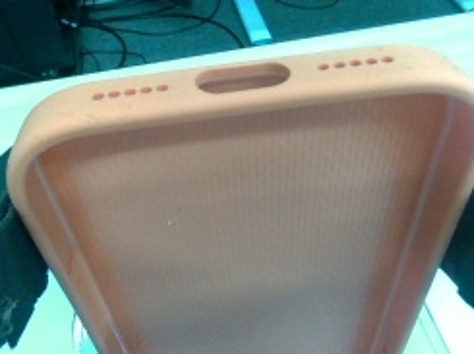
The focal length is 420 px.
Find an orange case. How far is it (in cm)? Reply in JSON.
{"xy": [238, 196], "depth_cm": 7.3}
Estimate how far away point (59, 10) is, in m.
1.227
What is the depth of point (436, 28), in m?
0.344
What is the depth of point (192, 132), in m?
0.066
